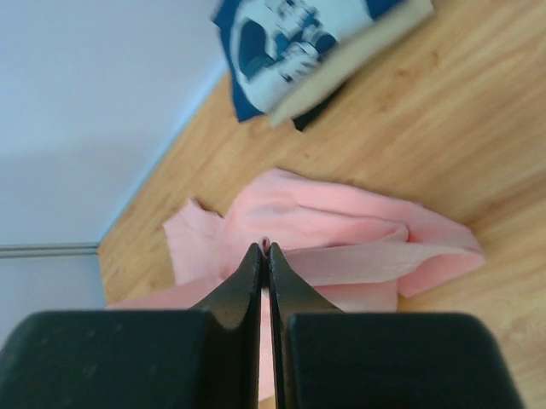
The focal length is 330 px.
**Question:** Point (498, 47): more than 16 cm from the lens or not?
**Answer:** yes

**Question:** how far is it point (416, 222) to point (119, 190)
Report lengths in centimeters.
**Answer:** 75.4

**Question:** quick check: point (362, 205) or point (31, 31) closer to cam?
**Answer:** point (362, 205)

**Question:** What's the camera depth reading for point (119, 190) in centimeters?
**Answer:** 86.7

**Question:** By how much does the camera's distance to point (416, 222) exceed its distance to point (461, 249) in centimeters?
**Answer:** 6.0

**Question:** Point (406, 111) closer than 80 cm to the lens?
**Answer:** yes

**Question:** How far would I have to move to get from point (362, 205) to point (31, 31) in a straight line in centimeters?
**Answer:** 53.3

